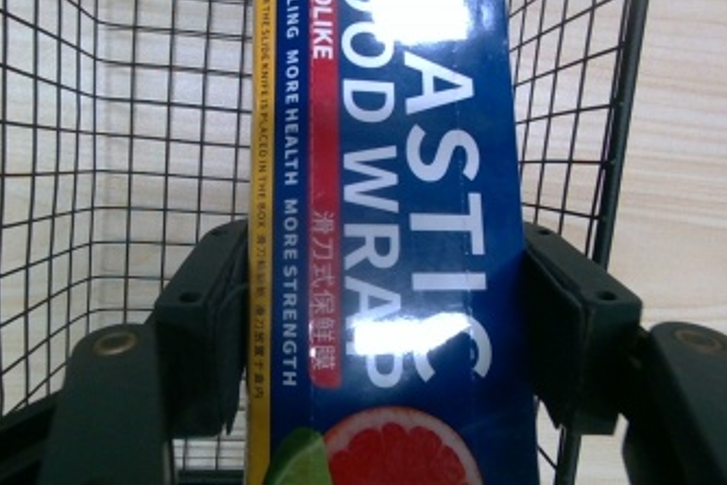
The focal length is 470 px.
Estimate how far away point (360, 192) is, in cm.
8.0
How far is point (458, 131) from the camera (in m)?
0.084
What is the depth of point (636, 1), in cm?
10.7
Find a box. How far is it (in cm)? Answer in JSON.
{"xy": [390, 392], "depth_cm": 7.6}
